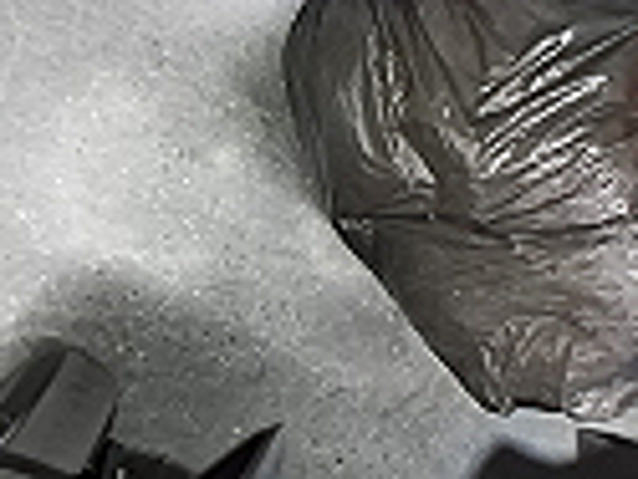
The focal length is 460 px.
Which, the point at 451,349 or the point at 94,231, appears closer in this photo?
the point at 451,349

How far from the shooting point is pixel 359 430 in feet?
1.769

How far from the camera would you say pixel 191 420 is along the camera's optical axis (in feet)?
1.581

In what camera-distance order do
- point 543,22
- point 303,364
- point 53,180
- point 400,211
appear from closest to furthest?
point 543,22 < point 400,211 < point 53,180 < point 303,364

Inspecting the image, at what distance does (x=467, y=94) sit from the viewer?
232 millimetres

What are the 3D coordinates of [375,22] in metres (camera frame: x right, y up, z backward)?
(0.030, 0.114, -0.242)

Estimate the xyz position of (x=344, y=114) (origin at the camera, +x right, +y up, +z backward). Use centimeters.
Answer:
(1.5, 7.2, -26.7)

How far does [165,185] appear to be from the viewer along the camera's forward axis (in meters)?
0.408

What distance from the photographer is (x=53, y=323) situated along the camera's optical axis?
42.3 cm

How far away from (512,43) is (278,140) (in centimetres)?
23.0

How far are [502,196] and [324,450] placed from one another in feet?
1.345

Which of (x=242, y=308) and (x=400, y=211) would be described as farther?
(x=242, y=308)

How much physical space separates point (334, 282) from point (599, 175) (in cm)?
28.7

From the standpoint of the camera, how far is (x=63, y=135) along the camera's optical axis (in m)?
0.380

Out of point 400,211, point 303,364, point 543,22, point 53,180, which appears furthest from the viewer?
point 303,364

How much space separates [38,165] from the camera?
38.3 centimetres

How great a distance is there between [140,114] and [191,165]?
0.056 m

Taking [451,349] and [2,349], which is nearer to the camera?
[451,349]

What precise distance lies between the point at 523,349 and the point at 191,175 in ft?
0.975

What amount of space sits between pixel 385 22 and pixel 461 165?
0.085 metres

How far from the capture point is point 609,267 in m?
0.239

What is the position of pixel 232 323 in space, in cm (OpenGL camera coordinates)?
(-8.4, -8.3, -46.0)

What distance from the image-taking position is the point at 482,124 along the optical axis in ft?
0.756
